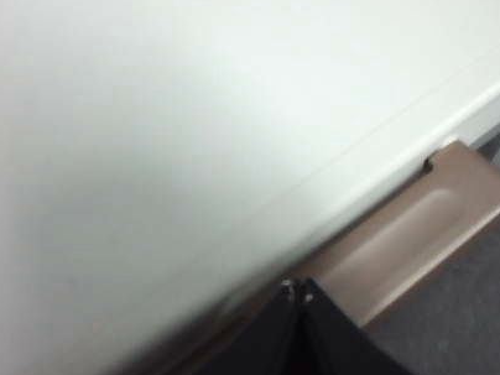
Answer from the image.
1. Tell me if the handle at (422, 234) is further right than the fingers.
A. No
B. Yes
B
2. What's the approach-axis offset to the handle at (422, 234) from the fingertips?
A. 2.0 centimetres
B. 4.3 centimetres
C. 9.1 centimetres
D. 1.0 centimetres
B
